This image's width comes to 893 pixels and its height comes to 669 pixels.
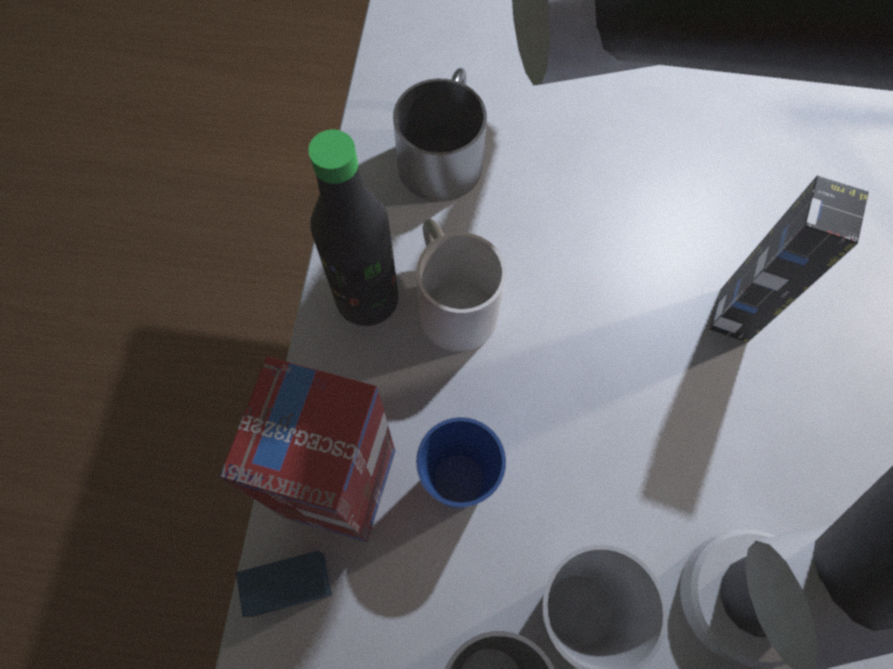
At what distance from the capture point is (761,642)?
0.541 m

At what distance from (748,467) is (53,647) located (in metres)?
1.362

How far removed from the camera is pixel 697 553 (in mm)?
579

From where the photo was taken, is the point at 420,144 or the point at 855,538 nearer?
the point at 855,538

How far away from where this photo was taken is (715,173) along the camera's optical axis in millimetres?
733

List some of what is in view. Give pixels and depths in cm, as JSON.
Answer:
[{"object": "cup", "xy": [460, 462], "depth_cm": 62.1}]

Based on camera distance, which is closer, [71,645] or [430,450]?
[430,450]

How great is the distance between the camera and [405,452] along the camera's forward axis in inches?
24.72

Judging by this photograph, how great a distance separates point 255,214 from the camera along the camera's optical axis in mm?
1740

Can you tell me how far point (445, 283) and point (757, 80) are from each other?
1.358 feet

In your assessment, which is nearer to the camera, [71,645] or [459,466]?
[459,466]

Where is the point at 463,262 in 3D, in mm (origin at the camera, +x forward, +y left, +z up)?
(649, -15, 65)

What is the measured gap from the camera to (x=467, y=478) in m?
0.616

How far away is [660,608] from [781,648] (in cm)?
7.7

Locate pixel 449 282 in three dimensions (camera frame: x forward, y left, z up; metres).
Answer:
(0.683, -0.003, 0.050)

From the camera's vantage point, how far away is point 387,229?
1.807 ft

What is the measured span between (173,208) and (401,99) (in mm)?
1243

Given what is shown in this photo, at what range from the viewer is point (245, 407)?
5.138ft
